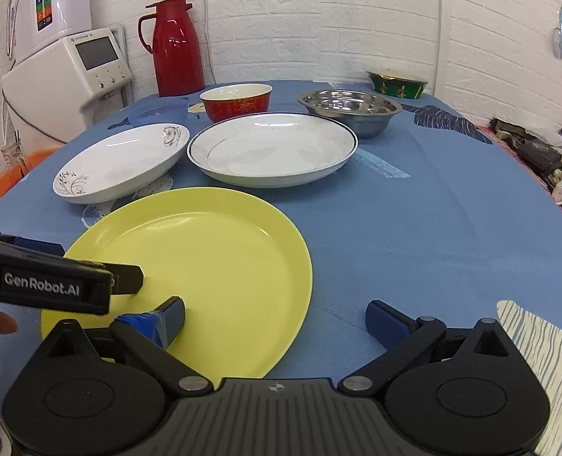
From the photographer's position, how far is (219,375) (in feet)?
0.407

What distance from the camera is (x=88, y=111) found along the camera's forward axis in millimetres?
615

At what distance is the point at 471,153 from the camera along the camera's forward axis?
329 millimetres

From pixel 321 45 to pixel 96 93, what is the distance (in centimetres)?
62.8

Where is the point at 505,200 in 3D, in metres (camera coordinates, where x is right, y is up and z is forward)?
(0.251, 0.032, 0.238)

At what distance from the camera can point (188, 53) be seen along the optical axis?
0.615 metres

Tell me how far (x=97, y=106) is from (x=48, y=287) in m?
0.819

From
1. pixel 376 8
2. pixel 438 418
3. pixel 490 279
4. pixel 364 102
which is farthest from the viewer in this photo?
pixel 376 8

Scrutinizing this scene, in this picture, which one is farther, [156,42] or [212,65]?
[212,65]

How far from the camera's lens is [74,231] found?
0.221 m

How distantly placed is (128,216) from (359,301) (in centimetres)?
18.7

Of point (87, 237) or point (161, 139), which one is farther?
point (161, 139)

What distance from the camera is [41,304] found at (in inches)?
3.13

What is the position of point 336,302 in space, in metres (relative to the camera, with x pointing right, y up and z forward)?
(0.033, -0.044, 0.158)

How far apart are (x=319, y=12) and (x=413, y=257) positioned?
0.727m

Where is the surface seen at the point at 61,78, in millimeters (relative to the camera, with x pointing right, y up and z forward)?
(-601, 419, 508)

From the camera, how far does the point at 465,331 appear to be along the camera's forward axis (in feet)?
0.260

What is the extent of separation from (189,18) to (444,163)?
0.715 meters

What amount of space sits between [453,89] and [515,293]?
77.6 cm

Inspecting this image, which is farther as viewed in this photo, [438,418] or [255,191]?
[255,191]

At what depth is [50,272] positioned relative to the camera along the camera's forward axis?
0.276ft

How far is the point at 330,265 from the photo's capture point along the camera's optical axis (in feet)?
0.595

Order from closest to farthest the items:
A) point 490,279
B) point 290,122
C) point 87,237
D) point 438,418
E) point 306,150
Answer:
point 438,418 < point 490,279 < point 87,237 < point 306,150 < point 290,122
